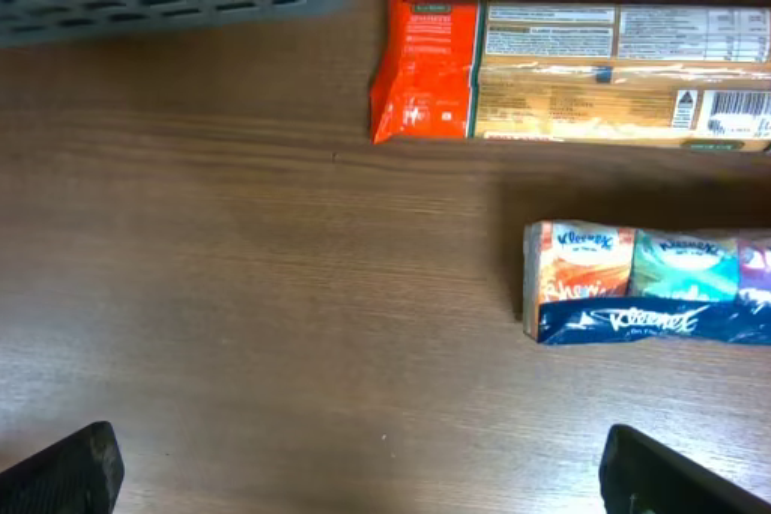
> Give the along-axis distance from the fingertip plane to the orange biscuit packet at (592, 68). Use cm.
24.9 cm
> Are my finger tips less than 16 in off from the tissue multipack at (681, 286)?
yes
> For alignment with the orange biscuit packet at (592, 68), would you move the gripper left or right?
right
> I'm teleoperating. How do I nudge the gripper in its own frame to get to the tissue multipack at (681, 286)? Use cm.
right by 17.2 cm, then down by 4.6 cm, then forward by 16.4 cm
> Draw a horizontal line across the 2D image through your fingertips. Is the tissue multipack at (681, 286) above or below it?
above
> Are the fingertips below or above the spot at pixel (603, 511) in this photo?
above
